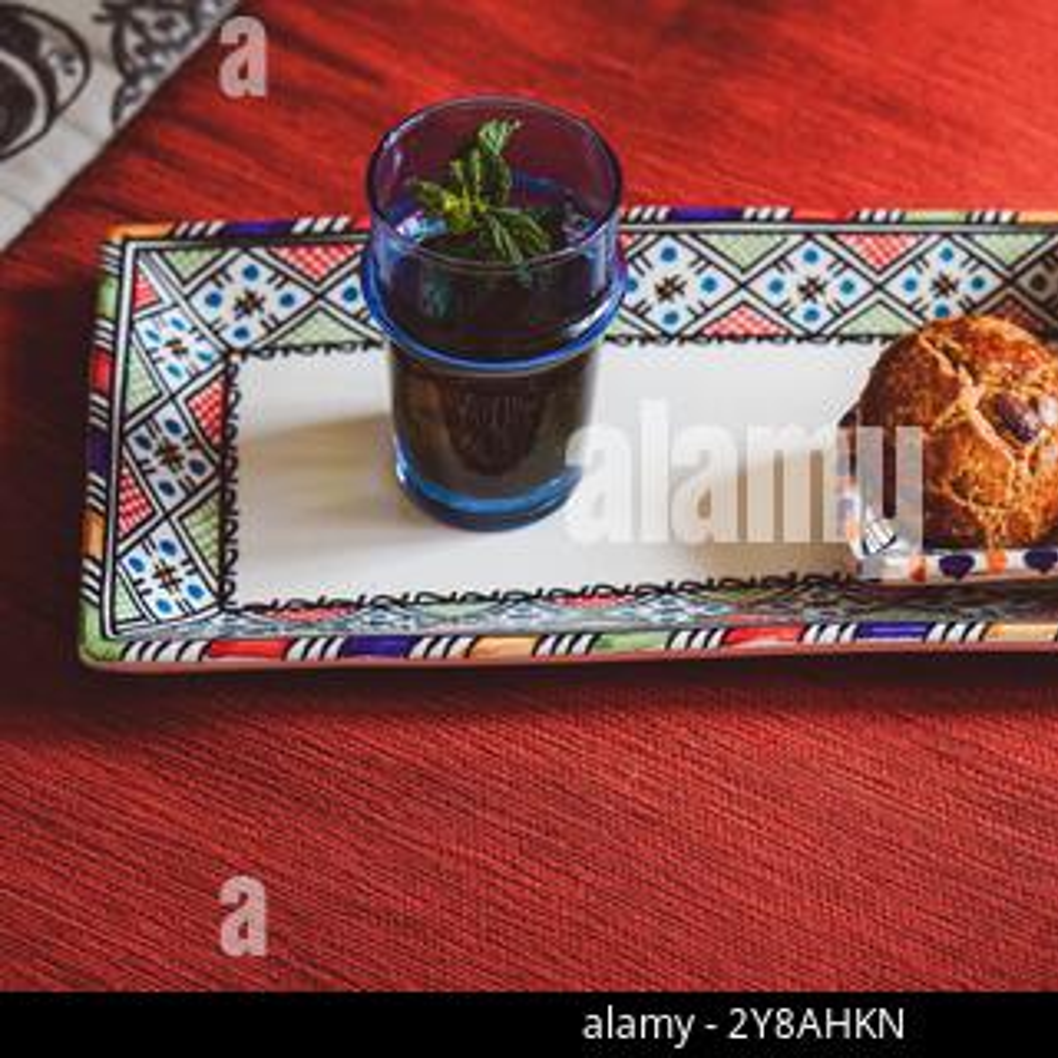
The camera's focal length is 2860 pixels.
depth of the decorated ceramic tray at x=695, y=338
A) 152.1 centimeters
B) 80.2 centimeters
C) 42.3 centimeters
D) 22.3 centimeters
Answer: B
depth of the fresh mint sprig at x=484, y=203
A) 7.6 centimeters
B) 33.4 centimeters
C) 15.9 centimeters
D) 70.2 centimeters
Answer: D
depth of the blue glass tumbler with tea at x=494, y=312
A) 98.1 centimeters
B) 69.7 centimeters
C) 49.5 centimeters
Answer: B
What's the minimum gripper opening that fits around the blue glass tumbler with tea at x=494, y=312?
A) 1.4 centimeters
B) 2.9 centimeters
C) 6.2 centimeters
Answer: C
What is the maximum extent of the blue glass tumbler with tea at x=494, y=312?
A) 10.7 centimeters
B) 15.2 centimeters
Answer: A
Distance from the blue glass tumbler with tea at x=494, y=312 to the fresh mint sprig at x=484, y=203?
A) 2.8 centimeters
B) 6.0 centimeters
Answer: A
